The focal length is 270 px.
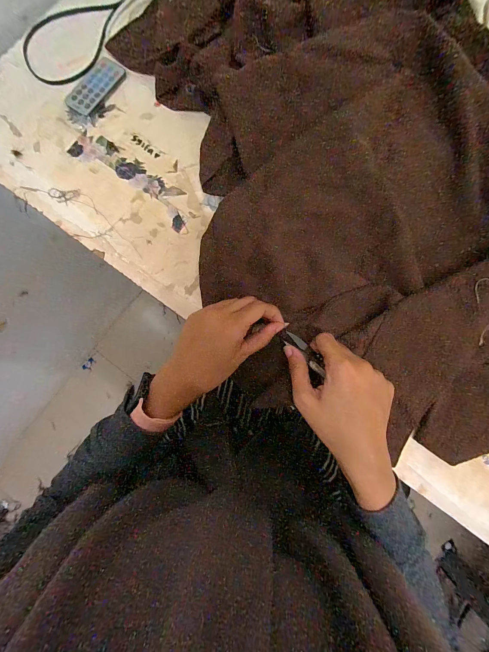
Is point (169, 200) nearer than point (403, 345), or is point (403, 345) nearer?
point (403, 345)

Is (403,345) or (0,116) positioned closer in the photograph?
(403,345)

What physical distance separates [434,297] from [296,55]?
30.1 cm

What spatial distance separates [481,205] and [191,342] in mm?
353

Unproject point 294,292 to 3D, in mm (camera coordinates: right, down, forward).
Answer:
(61, -40, 330)

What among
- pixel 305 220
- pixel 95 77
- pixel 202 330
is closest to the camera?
pixel 202 330

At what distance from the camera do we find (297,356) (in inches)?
11.40

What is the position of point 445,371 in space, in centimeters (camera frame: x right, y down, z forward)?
(21.6, 4.9, 29.4)

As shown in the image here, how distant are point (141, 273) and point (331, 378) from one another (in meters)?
0.250

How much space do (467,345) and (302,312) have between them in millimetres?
172

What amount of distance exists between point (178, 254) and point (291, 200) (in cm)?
15.0

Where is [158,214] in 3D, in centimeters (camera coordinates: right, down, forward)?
(-10.8, -14.0, 34.2)

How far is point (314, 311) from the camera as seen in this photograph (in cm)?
32.5

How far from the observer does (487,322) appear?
0.905 ft

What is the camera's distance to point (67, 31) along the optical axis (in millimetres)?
364

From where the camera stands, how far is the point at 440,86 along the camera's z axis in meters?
0.301

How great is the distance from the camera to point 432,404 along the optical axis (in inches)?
11.70

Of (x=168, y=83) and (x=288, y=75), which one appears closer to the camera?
(x=288, y=75)

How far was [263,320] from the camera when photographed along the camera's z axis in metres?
0.289

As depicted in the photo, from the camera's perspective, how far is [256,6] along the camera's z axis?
0.287 m

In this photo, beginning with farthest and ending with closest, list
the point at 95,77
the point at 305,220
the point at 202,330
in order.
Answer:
the point at 95,77 → the point at 305,220 → the point at 202,330

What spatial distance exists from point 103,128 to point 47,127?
0.233 feet

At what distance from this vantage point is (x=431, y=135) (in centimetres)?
31.1
